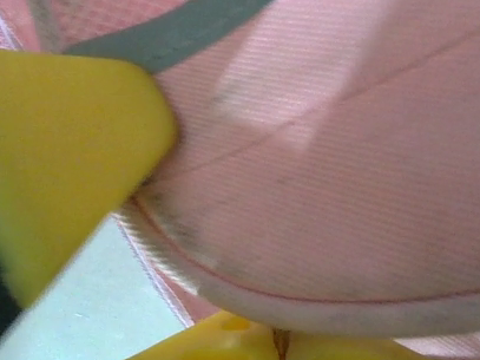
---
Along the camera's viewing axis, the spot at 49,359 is 24.3 centimeters out.
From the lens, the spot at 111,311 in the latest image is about 22.7 centimeters away.
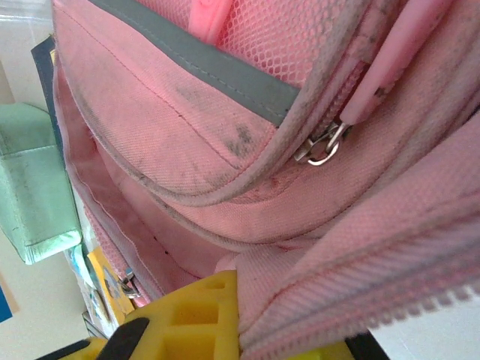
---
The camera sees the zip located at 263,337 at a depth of 5.6 centimeters.
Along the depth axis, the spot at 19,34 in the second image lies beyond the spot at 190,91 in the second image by 33.5 centimeters.
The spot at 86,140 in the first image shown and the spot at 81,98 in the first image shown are 0.6 centimeters apart.
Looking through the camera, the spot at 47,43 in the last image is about 36.3 centimeters away.
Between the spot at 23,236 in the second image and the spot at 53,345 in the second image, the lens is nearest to the spot at 23,236 in the second image.
